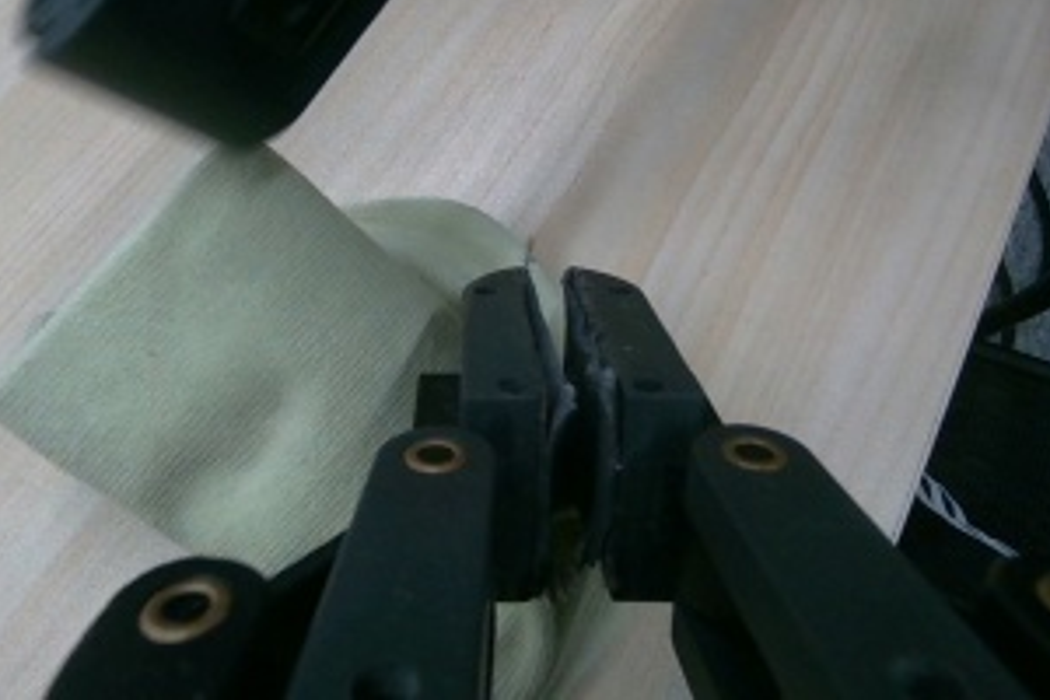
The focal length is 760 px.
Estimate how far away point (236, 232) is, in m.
0.085
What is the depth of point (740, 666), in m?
0.064
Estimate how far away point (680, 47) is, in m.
0.160
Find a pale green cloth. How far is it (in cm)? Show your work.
Location: (250, 369)
Edge pixels: (133, 509), (342, 215)
Span in pixels = sqrt((342 - 133)**2 + (509 - 215)**2) = 361 px
Actual span ~ 4.3 cm
Distance = focal length * actual span / span in pixels = 760 * 4.3 / 361 = 9.1 cm
